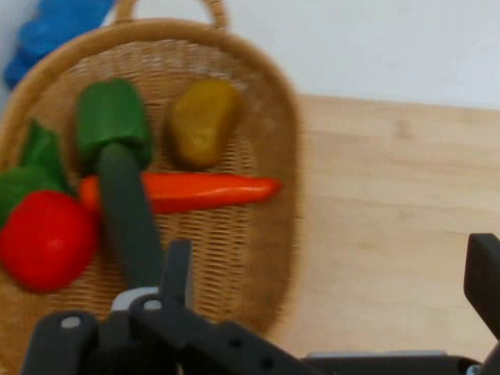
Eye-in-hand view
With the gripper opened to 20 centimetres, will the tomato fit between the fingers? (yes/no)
yes

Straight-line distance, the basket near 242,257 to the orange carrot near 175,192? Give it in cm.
about 8.2 centimetres

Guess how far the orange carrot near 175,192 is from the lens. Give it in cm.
about 54.4 centimetres

